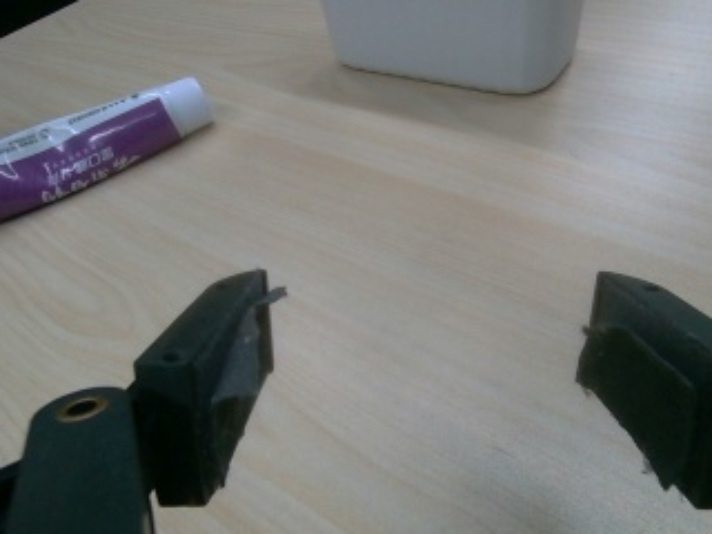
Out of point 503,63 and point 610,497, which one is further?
point 503,63

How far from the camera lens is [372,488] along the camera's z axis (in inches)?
5.63

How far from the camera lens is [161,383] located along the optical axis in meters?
0.067

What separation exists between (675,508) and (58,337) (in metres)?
0.227

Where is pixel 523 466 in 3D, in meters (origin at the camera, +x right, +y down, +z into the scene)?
(0.049, 0.058, 0.138)

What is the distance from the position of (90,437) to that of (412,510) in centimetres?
10.3

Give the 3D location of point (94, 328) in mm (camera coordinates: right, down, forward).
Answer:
(-108, 26, 207)

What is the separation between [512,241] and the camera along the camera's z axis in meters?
0.193

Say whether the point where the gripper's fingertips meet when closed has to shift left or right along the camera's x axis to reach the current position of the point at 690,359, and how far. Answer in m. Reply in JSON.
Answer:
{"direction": "right", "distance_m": 0.034}

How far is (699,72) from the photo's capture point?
24.2cm

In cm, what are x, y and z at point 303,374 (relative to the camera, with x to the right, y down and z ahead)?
(-1.8, 3.8, 17.2)

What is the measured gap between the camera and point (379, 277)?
19.5 centimetres

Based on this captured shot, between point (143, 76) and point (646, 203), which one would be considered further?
point (143, 76)

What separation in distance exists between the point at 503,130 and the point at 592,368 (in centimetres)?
17.5

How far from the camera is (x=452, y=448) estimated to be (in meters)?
0.146

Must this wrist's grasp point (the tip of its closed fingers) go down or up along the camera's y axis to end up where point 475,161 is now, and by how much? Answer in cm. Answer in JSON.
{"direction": "up", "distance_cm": 5.7}

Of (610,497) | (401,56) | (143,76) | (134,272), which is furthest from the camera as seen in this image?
(143,76)

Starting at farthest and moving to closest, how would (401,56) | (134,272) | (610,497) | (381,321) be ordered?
(401,56), (134,272), (381,321), (610,497)

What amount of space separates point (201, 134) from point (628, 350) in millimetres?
270

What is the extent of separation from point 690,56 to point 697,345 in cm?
26.2

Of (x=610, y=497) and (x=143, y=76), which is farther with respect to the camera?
(x=143, y=76)

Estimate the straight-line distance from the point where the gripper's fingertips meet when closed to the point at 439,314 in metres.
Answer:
0.069

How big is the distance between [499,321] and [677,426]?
101 mm

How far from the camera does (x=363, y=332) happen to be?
17.9 centimetres

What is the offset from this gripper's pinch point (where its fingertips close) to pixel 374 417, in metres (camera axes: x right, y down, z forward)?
(-0.009, 0.042, 0.045)

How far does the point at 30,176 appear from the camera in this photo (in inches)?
10.34

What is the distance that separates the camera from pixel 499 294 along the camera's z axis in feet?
0.584
